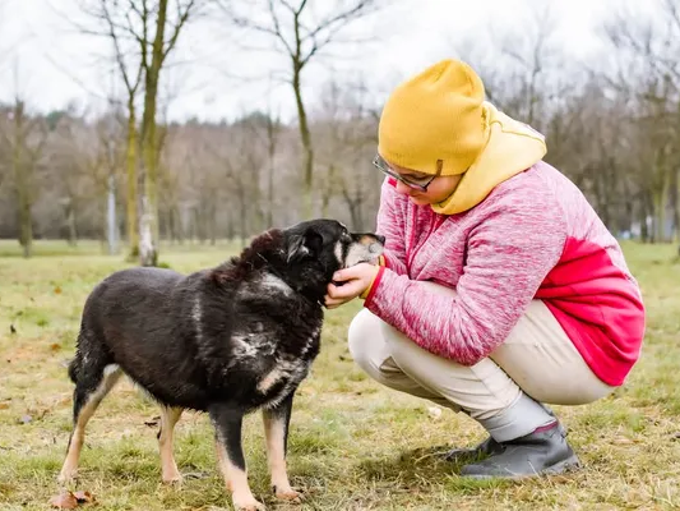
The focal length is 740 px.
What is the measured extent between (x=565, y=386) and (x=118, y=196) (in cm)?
3804

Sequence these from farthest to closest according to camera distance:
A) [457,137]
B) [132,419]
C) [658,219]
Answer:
1. [658,219]
2. [132,419]
3. [457,137]

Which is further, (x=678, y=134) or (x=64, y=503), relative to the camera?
(x=678, y=134)

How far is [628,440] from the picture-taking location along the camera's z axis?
13.3 ft

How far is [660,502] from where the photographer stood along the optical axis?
2.92 metres

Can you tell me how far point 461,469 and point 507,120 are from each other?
5.37 feet

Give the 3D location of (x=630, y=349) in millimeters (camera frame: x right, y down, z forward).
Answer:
(1287, 415, 3286)

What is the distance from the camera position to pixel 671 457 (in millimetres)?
3548

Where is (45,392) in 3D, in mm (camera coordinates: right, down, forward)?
(-2329, 1084, 5826)

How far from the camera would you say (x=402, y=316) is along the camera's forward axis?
3.16 m

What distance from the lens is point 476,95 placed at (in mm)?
3131

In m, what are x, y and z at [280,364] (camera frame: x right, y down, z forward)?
(-0.26, 0.47, 3.21)

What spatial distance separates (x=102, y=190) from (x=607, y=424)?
3237 cm

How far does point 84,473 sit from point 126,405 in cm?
164

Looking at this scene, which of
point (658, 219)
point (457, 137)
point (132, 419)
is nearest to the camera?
point (457, 137)

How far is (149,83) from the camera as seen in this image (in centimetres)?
1847

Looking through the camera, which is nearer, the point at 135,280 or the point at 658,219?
the point at 135,280

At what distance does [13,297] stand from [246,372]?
9.58 meters

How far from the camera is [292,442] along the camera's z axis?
426cm

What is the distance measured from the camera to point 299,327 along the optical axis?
10.7ft

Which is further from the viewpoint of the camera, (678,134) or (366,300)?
(678,134)

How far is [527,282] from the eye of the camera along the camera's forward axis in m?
3.07

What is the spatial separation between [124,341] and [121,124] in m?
30.0
